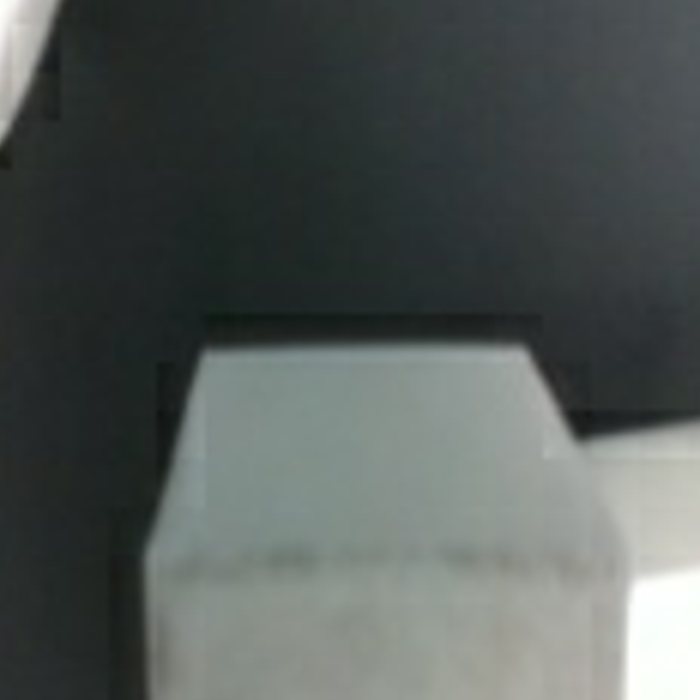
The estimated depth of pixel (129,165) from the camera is 13.1 cm.
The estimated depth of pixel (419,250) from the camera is 13.4 cm.
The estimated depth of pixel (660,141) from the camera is 13.4 cm.
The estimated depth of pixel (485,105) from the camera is 13.2 cm.
